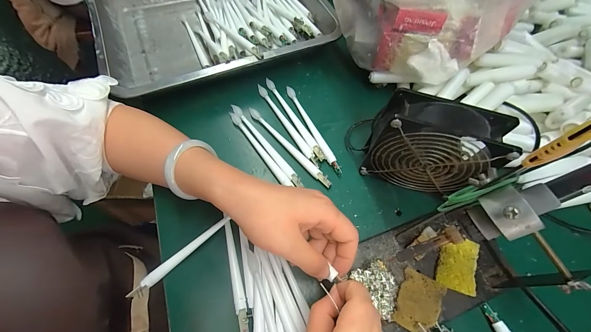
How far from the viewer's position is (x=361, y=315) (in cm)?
17.7

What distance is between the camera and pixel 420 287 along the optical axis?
263mm

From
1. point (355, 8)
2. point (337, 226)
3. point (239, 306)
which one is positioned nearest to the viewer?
point (337, 226)

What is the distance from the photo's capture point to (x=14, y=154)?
0.673 feet

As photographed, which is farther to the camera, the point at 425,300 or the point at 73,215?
the point at 73,215

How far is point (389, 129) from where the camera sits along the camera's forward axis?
0.25 meters

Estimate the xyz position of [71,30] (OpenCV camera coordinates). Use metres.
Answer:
(-0.722, -0.438, 0.834)

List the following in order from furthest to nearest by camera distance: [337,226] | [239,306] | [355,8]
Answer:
[355,8] → [239,306] → [337,226]

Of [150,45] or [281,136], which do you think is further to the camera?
[150,45]

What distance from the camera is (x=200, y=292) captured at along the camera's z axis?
272 millimetres

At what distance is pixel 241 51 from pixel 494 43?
0.34 m

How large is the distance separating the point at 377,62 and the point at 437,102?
0.13 m

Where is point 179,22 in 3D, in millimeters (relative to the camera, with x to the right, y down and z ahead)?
(-196, -243, 436)

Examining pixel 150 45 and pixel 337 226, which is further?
pixel 150 45

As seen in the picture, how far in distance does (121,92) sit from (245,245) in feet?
0.78

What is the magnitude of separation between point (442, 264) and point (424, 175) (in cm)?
9.6

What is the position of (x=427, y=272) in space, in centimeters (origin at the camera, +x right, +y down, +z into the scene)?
(14.1, 11.4, 27.6)

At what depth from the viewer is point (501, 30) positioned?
0.32 metres

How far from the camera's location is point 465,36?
29.9cm

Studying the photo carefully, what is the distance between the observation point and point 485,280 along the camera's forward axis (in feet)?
0.90

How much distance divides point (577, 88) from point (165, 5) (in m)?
0.63

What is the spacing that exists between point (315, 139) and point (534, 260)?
28.8cm

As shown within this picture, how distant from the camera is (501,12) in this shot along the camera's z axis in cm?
29.8
